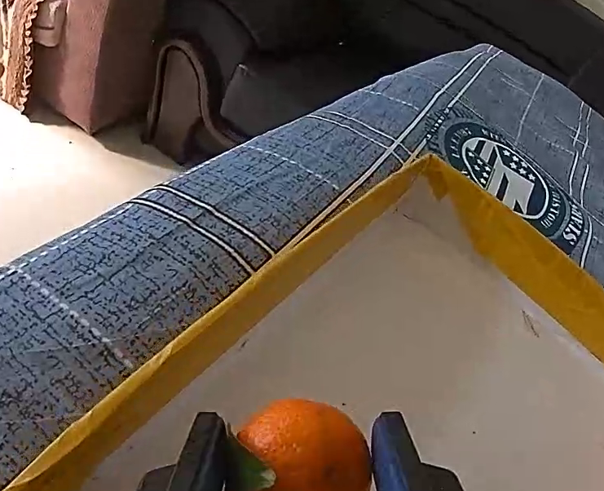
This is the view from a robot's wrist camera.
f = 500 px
Between the spot at pixel (381, 202) and the spot at pixel (128, 453), the one that lies farther from the camera is the spot at pixel (381, 202).
The scene depth at the spot at pixel (11, 28) is 1193 millimetres.
The spot at pixel (108, 114) appears at a camera distance of 1329 millimetres.
Looking through the camera, the spot at pixel (201, 262) is about 208 millimetres away.
Between the spot at pixel (442, 121) and the spot at pixel (555, 92), the one that comes first in depth is the spot at pixel (442, 121).
